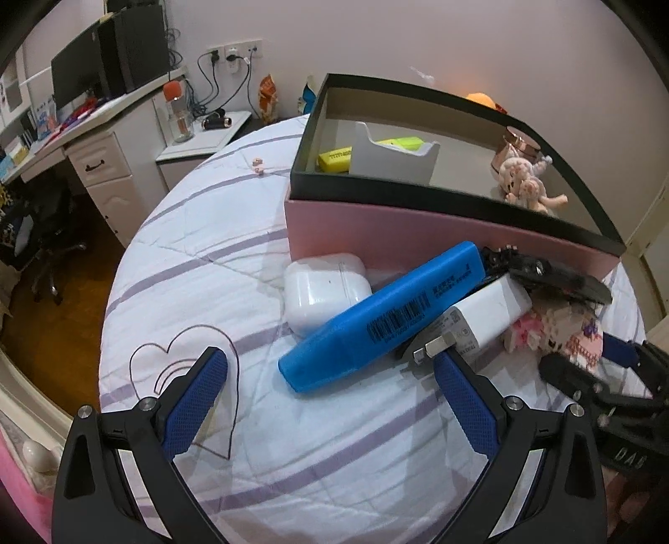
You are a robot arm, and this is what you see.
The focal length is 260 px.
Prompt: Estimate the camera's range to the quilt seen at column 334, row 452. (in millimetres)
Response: 91 mm

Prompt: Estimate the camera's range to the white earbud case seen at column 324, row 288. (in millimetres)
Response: 120 mm

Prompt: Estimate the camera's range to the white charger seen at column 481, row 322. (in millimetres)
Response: 94 mm

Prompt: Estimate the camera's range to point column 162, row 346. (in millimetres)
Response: 111 mm

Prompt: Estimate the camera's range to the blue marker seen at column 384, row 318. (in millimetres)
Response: 100 mm

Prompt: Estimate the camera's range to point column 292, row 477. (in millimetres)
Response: 83 mm

